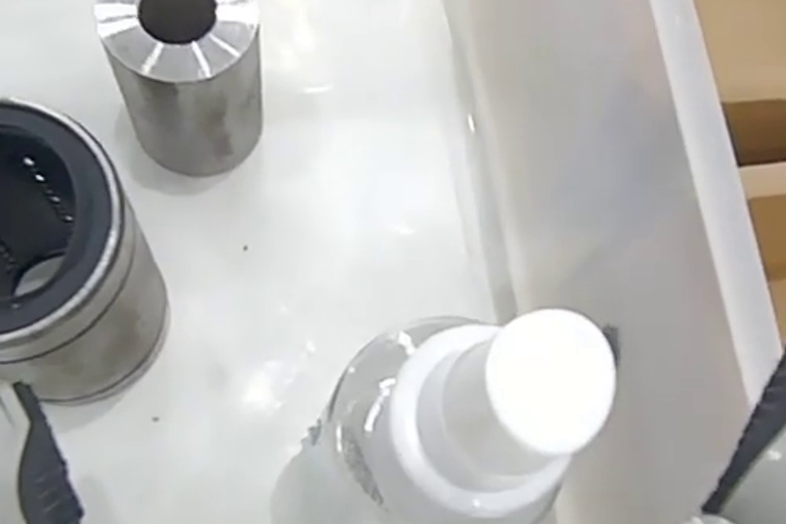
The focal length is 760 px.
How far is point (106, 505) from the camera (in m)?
0.198
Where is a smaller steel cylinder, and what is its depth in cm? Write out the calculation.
Location: (179, 14)
Endpoints: (110, 61), (259, 56)
Size in pixels = √((259 - 110)² + (61 - 56)²) = 149 px
Real size ≈ 3.4 cm
Depth = focal length × real size / size in pixels = 760 × 3.4 / 149 = 17.3 cm
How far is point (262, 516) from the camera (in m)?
0.204
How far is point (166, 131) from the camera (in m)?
0.196
